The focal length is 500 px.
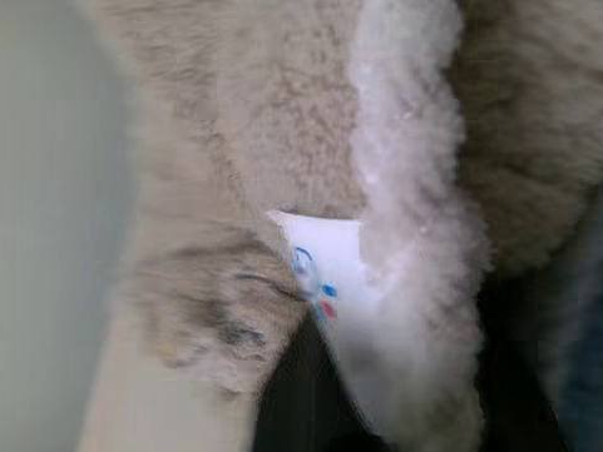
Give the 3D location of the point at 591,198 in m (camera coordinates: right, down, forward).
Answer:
(0.039, -0.004, 0.064)

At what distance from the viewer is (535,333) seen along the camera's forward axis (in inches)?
2.73

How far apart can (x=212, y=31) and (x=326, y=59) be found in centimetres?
2.8

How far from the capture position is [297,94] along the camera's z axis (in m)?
0.068

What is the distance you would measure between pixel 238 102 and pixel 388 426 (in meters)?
0.053

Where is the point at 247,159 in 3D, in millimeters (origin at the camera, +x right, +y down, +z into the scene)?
(-8, -10, 79)

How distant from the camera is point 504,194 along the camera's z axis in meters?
0.065

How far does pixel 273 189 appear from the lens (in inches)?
2.89

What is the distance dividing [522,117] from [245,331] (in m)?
0.069

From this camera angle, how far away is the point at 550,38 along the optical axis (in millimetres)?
60

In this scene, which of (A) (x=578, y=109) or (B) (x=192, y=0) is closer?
(A) (x=578, y=109)

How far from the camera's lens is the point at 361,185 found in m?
0.061

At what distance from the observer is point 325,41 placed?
63mm

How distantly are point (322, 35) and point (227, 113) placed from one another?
0.086ft

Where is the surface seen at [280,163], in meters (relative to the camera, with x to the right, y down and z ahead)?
(-0.003, -0.009, 0.072)

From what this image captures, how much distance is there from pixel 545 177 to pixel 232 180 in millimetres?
53

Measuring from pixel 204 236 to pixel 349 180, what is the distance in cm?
6.4

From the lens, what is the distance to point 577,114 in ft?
0.202

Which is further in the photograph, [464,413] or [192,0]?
[192,0]

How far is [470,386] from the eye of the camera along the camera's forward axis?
5.6 cm
